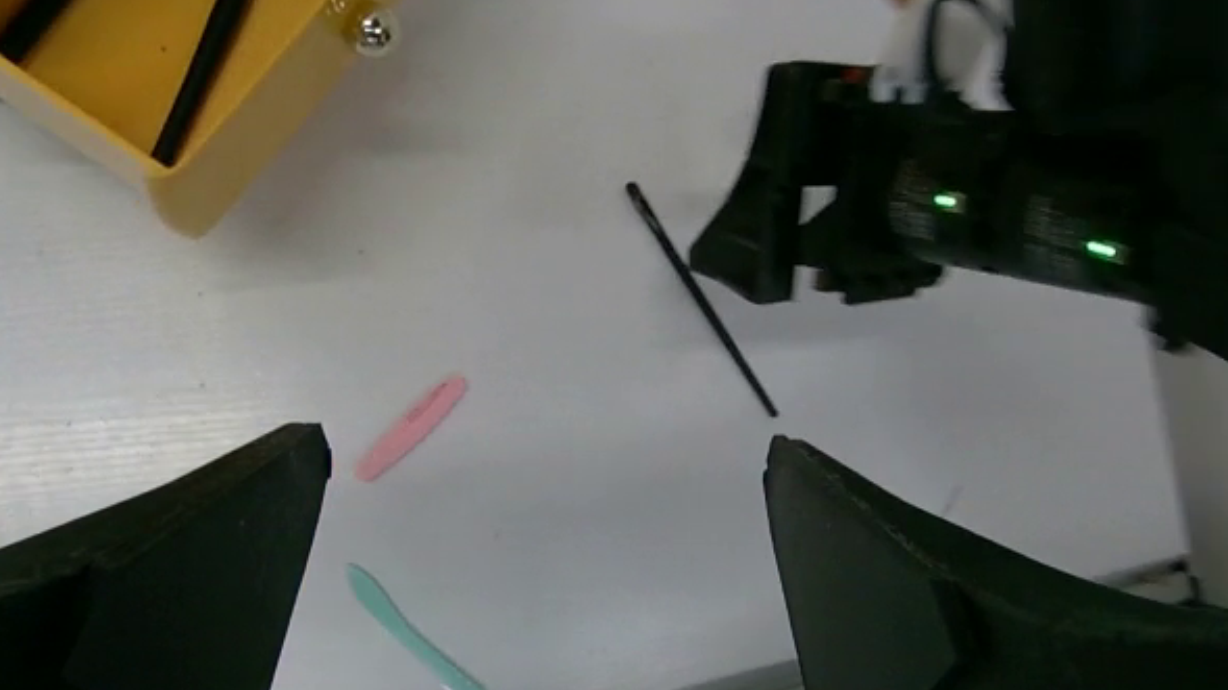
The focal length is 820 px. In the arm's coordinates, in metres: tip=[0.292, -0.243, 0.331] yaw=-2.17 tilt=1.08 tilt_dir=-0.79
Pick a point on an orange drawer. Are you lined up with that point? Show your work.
Orange drawer: at (303, 48)
Where the gripper would land if lowered vertically: (369, 475)
Offset right in the image: about -0.048 m
Offset up in the image: about 0.160 m
Image right, in the arm's axes = (cos(yaw), sin(yaw)) = (cos(-2.17), sin(-2.17)) = (-0.564, -0.826)
Image up, in the arm's axes = (-sin(yaw), cos(yaw)) = (0.826, -0.564)
Move = offset right * image right + offset up * image up = -0.048 * (-0.564, -0.826) + 0.160 * (0.826, -0.564) = (0.159, -0.051) m
New position = tip + move = (0.292, -0.243) + (0.159, -0.051) = (0.451, -0.294) m
Distance to move = sqrt(0.159^2 + (-0.051)^2) = 0.167 m
Lined up (within 0.02 m)? 0.167 >= 0.02, so no
